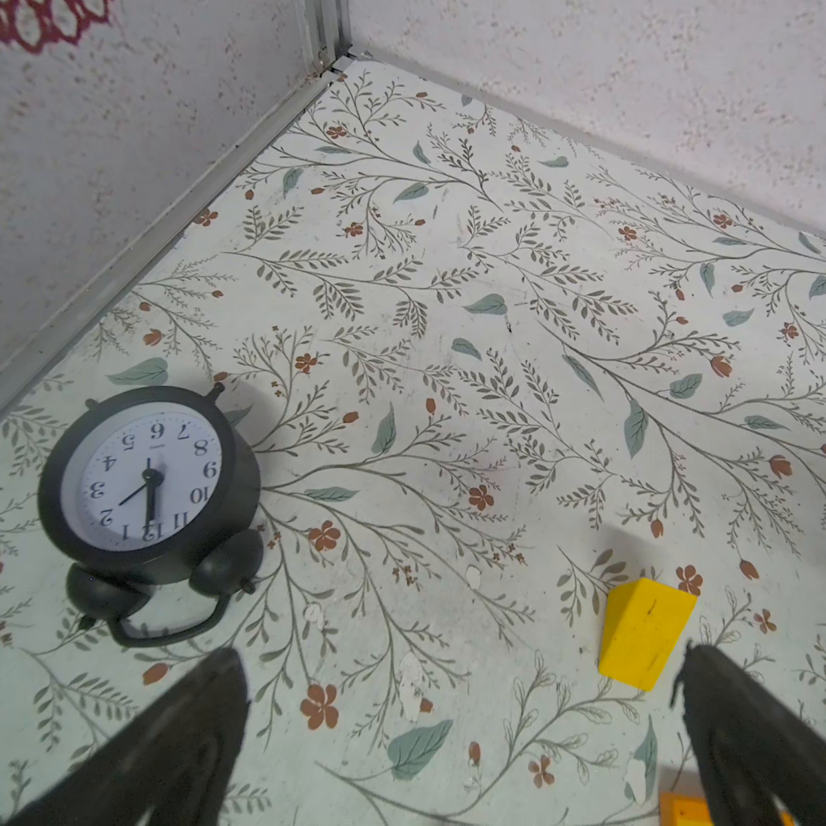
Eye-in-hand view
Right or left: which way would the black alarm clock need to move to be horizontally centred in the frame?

Right

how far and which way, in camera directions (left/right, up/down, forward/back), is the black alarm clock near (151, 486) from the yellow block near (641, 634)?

9.5 inches to the left; 2.8 inches up; 0.2 inches back

